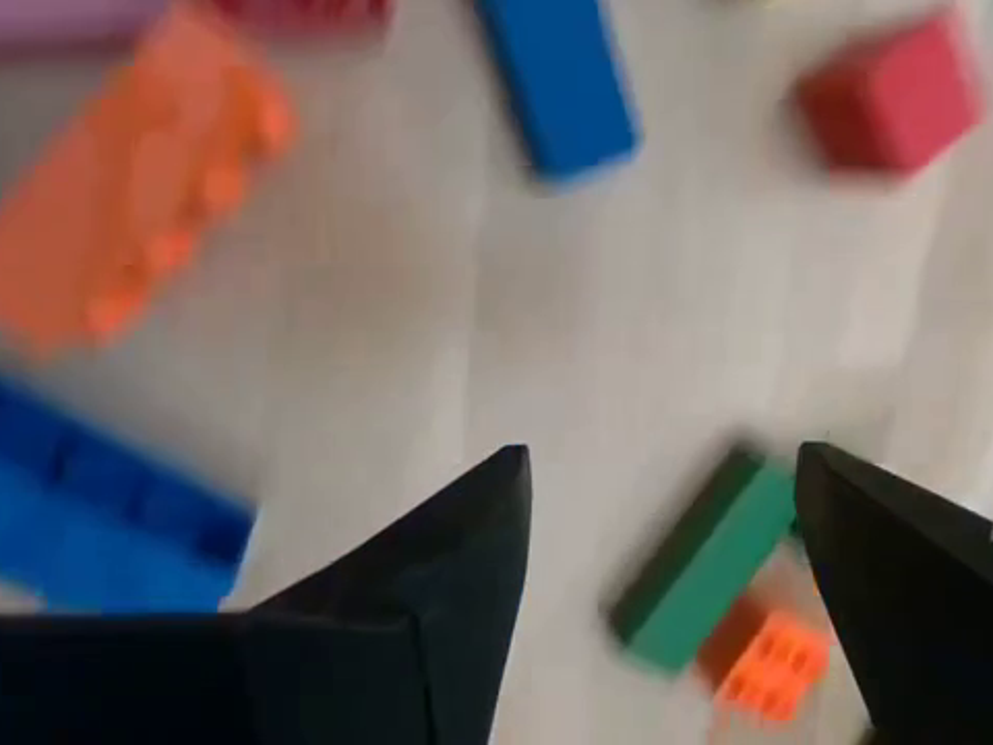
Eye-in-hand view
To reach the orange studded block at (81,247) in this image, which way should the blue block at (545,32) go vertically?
down
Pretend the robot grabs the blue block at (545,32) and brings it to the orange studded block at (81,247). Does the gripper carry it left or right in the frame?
left
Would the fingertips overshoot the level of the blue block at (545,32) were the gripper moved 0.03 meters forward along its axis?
No.
